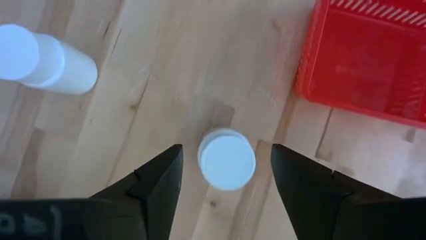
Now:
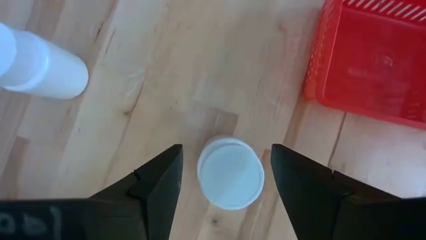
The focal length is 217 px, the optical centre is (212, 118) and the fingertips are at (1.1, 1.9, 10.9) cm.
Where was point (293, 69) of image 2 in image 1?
[285, 65]
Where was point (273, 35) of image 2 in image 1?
[267, 33]
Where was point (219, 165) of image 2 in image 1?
[217, 152]
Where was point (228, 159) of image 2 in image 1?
[225, 147]
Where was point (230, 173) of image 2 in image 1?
[227, 158]
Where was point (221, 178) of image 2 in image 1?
[219, 163]
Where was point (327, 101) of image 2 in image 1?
[313, 97]
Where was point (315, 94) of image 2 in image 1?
[302, 90]
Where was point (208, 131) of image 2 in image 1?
[207, 121]
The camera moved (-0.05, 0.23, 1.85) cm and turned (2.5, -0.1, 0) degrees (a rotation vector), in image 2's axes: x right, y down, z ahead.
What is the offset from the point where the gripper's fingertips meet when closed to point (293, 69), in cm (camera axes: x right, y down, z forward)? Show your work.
Same point in image 1: (285, 65)
Lens distortion: small
Corrected for the turn = (285, 65) rotated by (-2.5, 0.1, 0) degrees = (285, 75)
Shift in x = 285 - 293 = -8 px, too small to triangulate
Estimated depth ≈ 19.0 cm
Right of the camera = (x - centre x) × depth / focal length = (293 - 212) × 19.0 / 217 = 7.1 cm
Down from the camera = (y - centre y) × depth / focal length = (69 - 118) × 19.0 / 217 = -4.3 cm
Offset = (right, down, depth) - fingertips = (7.1, -4.3, 19.0) - (1.1, 1.9, 10.9) = (6.0, -6.2, 8.1) cm
Between the fingers? no
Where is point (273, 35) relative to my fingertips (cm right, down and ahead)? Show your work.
Same point in image 1: (267, 33)
Lens distortion: small
Corrected for the turn = (267, 33) rotated by (-2.5, 0.1, 0) degrees = (267, 44)
Shift in y = 44 - 35 = 9 px, too small to triangulate
Estimated depth ≈ 19.1 cm
Right of the camera = (x - centre x) × depth / focal length = (273 - 212) × 19.1 / 217 = 5.4 cm
Down from the camera = (y - centre y) × depth / focal length = (35 - 118) × 19.1 / 217 = -7.3 cm
Offset = (right, down, depth) - fingertips = (5.4, -7.3, 19.1) - (1.1, 1.9, 10.9) = (4.3, -9.2, 8.2) cm
Between the fingers? no
